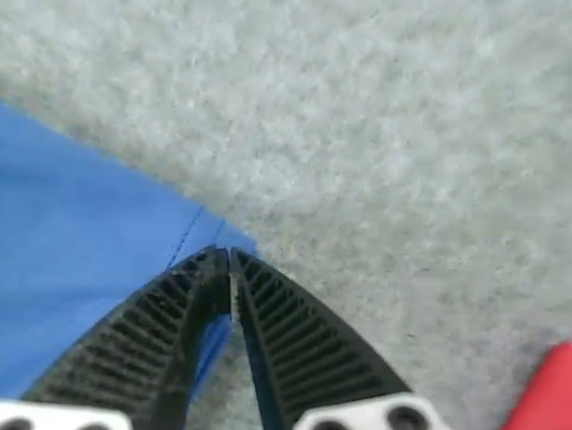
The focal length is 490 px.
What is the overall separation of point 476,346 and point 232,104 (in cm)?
11.7

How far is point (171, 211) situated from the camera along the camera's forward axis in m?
0.144

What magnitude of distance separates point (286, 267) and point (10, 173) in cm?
8.8

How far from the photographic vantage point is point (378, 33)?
160mm

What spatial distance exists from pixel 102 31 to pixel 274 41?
2.14 inches

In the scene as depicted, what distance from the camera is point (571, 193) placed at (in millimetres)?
174

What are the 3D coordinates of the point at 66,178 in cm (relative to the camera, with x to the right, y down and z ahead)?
(-6.4, -1.1, 13.8)

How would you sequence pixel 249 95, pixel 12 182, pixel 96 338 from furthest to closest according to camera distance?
pixel 249 95, pixel 12 182, pixel 96 338

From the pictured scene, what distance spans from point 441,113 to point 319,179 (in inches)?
1.84

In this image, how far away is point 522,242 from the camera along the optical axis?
0.173 metres

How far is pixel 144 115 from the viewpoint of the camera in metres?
0.152

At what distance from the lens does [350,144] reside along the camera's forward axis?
0.532ft

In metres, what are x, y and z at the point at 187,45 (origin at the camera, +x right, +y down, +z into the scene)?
(-0.031, -0.054, 0.152)

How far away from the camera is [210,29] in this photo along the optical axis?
0.501ft

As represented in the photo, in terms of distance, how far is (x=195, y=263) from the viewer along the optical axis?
0.125m

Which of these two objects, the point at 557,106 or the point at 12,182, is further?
the point at 557,106

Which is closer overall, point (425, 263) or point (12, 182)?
point (12, 182)
